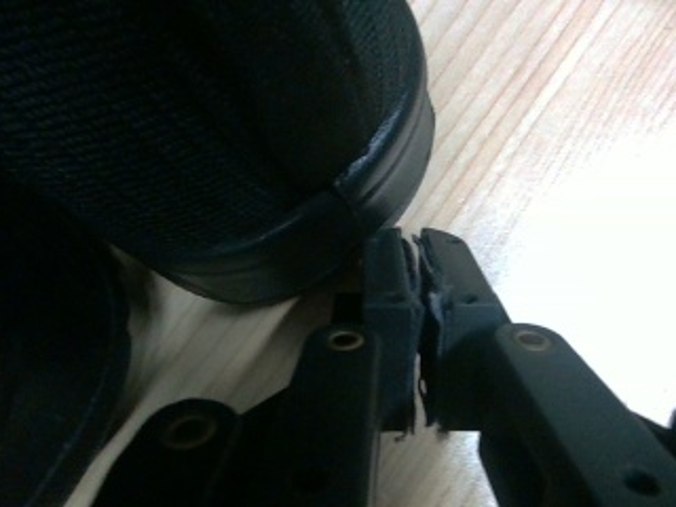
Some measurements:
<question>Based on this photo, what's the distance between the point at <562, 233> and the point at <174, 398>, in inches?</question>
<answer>4.2 inches</answer>
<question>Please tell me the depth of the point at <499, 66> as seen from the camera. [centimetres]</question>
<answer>12.5 centimetres</answer>
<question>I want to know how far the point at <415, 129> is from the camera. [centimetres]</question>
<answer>9.8 centimetres</answer>
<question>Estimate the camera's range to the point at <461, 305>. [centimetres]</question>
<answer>7.4 centimetres</answer>
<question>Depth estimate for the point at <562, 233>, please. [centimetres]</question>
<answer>11.6 centimetres</answer>
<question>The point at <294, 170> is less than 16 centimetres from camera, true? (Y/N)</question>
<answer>Y</answer>
